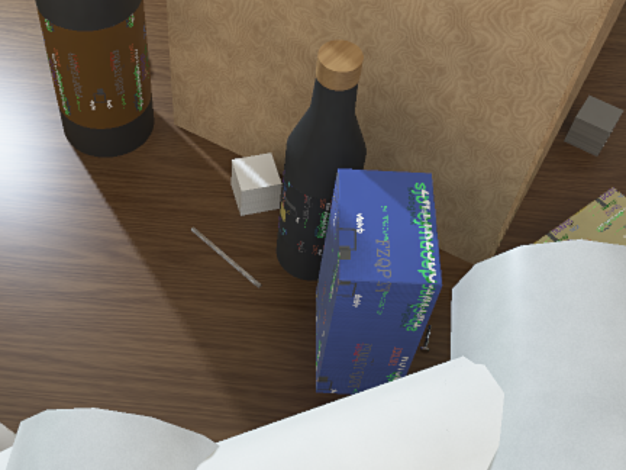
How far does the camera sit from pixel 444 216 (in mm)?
747

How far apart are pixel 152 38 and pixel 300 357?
1.296 ft

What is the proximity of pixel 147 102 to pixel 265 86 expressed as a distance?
12.5cm

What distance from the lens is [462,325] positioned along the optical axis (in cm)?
40.8

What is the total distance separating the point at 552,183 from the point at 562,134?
0.07m

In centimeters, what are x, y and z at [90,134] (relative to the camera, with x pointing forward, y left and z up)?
(78.2, 20.2, 9.2)

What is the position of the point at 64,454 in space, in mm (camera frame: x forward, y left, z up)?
(350, 102, -90)

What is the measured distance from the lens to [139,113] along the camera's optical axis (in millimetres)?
787

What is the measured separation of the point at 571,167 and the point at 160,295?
0.41 meters

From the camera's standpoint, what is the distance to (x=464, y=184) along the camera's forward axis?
0.71 m

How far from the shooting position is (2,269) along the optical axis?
0.73m

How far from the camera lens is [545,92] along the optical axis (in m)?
0.60

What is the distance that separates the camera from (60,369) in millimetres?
681

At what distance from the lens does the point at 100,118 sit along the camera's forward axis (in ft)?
2.51
